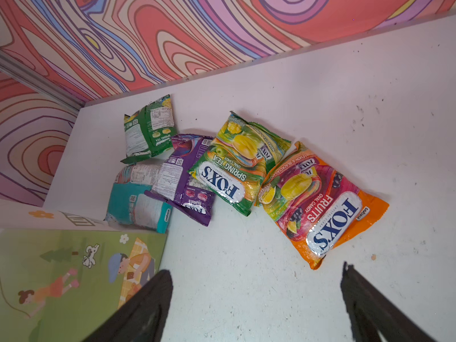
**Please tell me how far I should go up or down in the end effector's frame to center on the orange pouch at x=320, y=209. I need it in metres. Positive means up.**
-0.080

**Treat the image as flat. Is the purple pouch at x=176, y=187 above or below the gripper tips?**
above

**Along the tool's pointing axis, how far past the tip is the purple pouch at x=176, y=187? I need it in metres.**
0.241

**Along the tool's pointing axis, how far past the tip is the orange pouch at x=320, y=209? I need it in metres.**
0.159

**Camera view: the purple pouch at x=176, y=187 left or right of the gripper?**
left

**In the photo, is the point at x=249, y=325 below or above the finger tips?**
below

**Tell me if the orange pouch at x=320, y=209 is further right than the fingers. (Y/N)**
Y

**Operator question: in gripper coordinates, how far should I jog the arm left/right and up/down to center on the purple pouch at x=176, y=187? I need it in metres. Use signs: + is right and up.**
-0.149, -0.096

